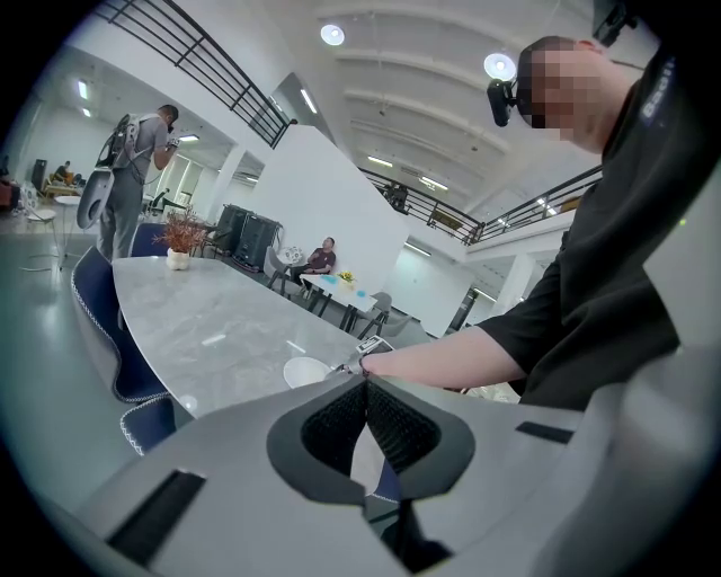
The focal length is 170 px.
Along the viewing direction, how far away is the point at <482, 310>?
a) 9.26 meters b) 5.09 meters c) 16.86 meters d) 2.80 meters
b
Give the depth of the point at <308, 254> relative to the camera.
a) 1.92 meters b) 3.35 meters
b
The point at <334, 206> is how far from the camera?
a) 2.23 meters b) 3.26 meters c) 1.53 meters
b
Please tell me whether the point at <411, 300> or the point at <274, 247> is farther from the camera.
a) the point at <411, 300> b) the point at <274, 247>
a
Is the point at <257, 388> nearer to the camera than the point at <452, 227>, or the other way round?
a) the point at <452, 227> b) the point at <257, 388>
b
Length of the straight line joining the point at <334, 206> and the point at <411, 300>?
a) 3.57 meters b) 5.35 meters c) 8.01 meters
a
